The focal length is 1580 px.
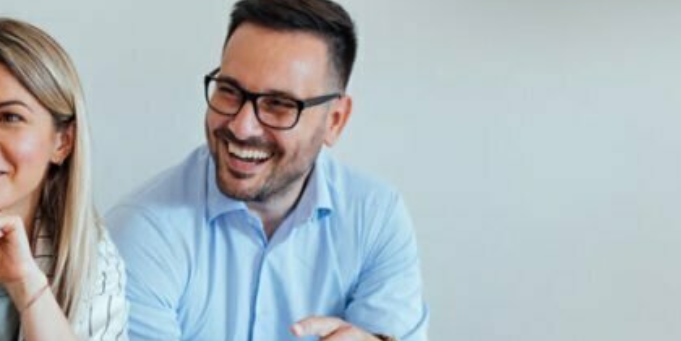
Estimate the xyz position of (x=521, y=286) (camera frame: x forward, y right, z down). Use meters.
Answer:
(3.33, 0.37, 0.24)

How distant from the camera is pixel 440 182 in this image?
335cm

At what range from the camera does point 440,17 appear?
3.35m

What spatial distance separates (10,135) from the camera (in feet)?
6.89

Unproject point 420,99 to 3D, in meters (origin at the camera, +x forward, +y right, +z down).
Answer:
(3.35, 0.17, -0.15)

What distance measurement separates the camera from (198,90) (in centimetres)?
338

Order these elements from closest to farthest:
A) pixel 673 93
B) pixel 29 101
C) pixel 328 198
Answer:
pixel 29 101 < pixel 328 198 < pixel 673 93

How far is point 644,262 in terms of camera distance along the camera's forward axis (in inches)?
130

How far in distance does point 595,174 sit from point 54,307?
1618mm

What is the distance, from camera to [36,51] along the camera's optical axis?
7.04 ft

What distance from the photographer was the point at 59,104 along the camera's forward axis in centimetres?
216

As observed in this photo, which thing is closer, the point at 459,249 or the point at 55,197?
the point at 55,197

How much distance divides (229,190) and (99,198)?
94cm

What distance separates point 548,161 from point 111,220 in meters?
1.09

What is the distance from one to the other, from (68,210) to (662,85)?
60.7 inches

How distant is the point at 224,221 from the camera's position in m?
2.62

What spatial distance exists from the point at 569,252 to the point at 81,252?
4.72ft

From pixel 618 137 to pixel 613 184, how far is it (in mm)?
97

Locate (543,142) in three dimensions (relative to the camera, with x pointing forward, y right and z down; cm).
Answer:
(333, 42, -6)

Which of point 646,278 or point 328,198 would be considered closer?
point 328,198

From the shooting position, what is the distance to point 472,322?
334 cm

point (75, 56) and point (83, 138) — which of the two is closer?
point (83, 138)

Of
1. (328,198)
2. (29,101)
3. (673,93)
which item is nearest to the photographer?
(29,101)
